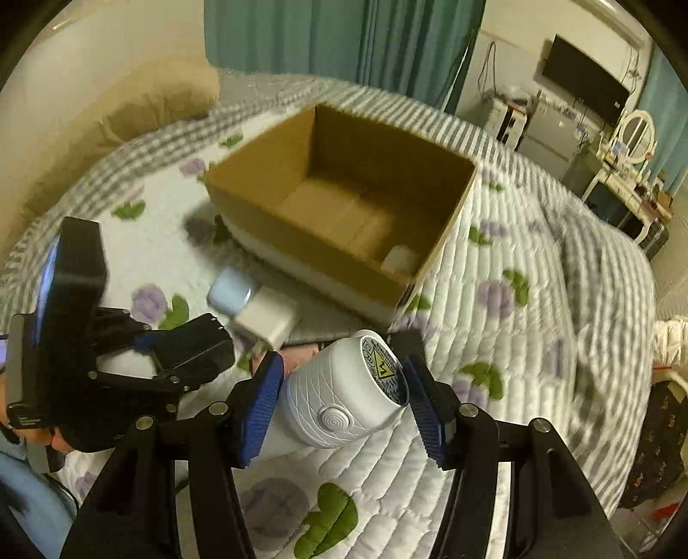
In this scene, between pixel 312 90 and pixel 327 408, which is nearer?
pixel 327 408

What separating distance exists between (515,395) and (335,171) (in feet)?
1.167

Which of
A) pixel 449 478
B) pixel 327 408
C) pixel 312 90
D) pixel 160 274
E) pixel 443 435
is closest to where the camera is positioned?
pixel 443 435

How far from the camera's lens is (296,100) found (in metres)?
0.492

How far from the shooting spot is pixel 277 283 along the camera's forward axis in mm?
286

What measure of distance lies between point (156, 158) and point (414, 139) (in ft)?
1.132

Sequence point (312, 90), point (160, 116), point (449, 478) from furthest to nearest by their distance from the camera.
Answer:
1. point (312, 90)
2. point (160, 116)
3. point (449, 478)

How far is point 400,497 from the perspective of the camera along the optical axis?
113 millimetres

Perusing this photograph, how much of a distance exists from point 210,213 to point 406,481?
0.350 metres

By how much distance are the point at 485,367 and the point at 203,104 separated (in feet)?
1.620

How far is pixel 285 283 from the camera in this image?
11.30 inches

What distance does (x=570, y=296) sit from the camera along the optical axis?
203 mm

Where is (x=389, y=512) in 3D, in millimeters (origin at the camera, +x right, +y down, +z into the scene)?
(25, 123, 105)

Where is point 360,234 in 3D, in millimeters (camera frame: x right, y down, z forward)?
(20, -66, 318)

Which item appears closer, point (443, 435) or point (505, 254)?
point (443, 435)

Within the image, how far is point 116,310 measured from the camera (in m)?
0.164

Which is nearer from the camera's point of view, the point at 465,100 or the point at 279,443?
the point at 279,443

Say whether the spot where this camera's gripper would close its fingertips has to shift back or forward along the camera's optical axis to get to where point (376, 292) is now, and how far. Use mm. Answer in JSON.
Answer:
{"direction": "forward", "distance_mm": 72}

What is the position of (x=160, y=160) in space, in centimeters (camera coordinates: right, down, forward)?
(-25.7, -18.0, 27.3)

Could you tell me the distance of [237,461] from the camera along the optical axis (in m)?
0.061

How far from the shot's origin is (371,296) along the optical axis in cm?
20.9

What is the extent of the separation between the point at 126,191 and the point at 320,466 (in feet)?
1.135

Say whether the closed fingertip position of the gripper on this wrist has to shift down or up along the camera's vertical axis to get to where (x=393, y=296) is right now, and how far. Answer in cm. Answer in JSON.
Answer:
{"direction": "up", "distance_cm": 3.0}

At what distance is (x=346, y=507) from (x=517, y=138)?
80.01 inches

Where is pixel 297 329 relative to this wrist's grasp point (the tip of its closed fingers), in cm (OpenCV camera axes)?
(-4.8, 0.5, 13.4)

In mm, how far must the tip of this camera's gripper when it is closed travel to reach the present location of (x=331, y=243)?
87

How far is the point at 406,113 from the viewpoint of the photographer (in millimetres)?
492
